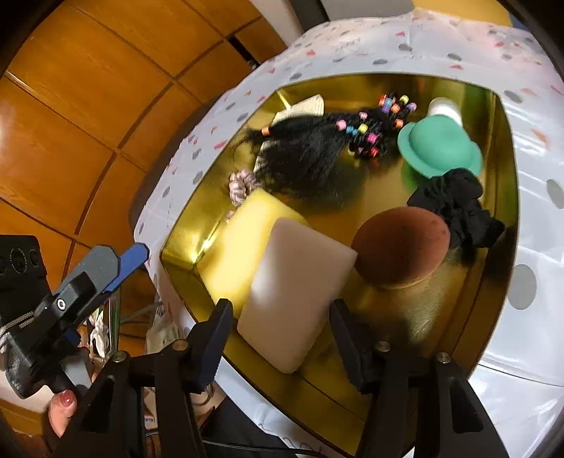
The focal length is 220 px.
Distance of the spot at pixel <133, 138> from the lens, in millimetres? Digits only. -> 628
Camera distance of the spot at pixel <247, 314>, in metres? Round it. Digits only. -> 0.14
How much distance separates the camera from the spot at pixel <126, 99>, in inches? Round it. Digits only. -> 21
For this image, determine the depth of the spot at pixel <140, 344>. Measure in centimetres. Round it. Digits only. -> 89
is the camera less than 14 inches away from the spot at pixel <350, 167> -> Yes.
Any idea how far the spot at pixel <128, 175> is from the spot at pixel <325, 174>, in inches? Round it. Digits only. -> 33
